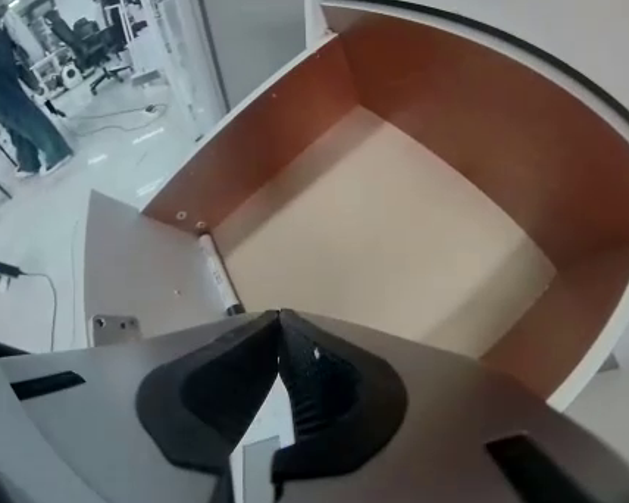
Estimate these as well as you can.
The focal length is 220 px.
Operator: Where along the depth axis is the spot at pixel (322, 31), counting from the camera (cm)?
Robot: 14.1
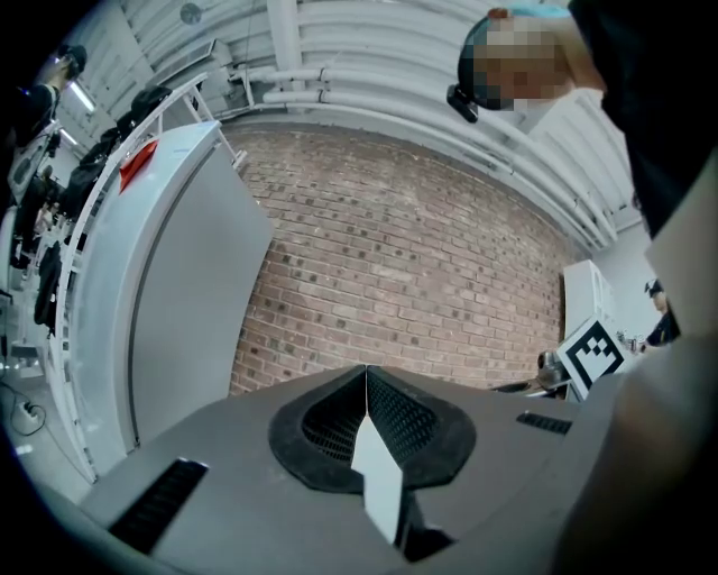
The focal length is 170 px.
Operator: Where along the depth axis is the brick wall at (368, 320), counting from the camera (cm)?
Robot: 75.9
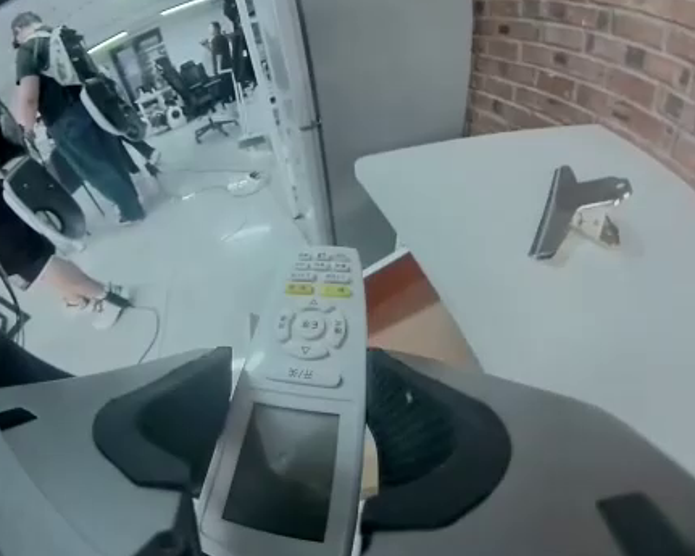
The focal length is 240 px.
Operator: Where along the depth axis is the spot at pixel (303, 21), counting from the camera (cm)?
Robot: 32.7
